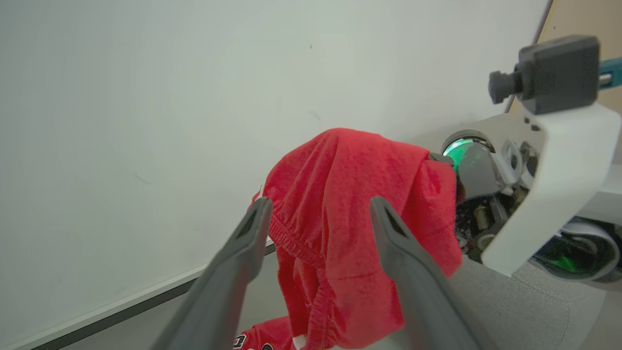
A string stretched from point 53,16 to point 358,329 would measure 54.8 centimeters.
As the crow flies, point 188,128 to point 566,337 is 74.9 centimeters.
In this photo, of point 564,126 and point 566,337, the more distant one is point 566,337.
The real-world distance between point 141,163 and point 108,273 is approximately 26.9 centimeters.
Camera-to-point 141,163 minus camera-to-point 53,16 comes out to 14.4 centimeters.
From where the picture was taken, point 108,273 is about 52.5 centimeters away.
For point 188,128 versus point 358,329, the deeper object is point 188,128.
